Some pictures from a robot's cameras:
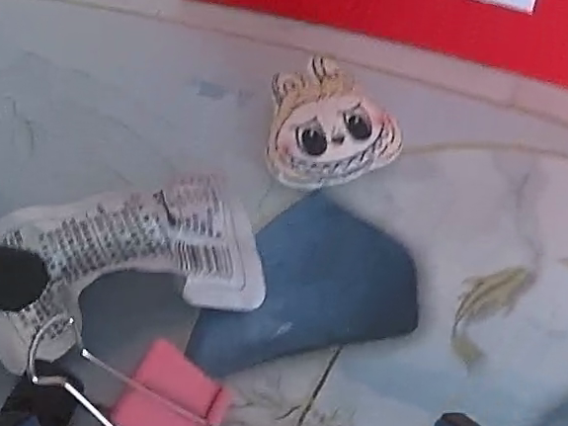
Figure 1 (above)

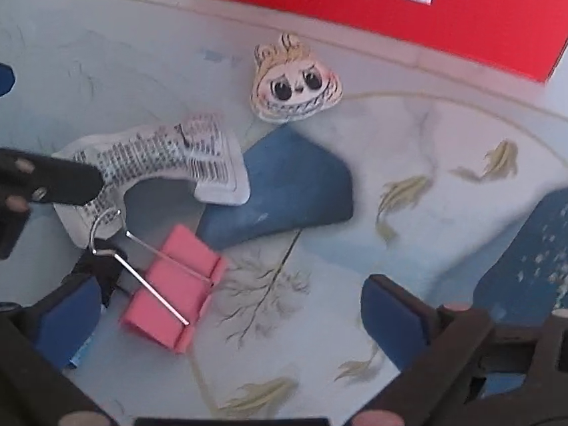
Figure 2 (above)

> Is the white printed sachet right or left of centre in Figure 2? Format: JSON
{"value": "left"}
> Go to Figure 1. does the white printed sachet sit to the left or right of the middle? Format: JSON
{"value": "left"}
